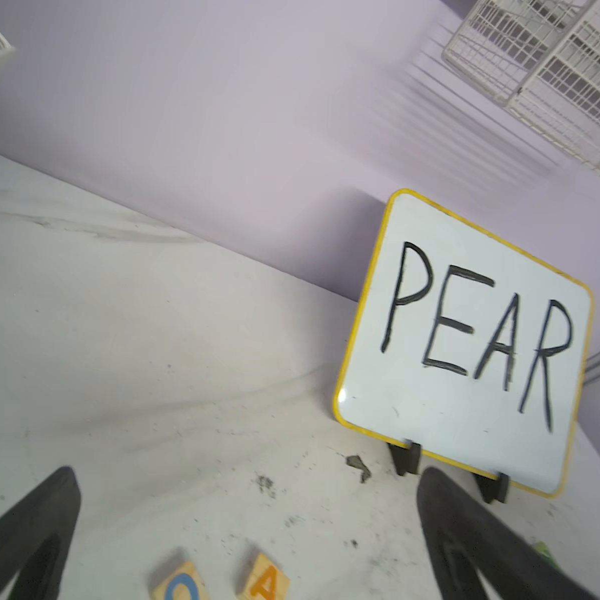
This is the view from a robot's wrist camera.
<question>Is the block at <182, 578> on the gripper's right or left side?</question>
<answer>left</answer>
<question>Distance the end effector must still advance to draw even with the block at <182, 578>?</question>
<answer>roughly 6.3 centimetres</answer>
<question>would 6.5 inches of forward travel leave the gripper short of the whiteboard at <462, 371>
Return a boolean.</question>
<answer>true</answer>
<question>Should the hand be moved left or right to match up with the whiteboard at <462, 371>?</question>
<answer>right</answer>
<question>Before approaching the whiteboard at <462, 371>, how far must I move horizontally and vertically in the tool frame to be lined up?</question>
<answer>26.1 centimetres to the right, 18.0 centimetres down</answer>
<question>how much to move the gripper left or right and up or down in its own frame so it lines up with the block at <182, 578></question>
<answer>4.9 centimetres to the left, 18.1 centimetres down</answer>
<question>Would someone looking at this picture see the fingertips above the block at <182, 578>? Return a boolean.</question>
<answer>true</answer>
